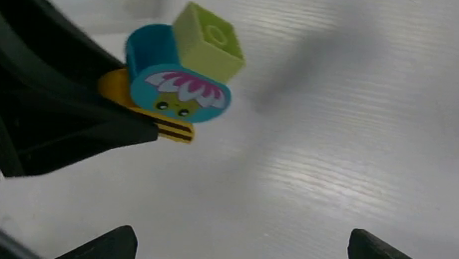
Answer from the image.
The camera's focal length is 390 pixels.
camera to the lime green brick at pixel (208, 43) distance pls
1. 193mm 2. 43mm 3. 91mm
1. 193mm
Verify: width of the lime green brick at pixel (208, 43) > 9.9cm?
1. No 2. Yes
1. No
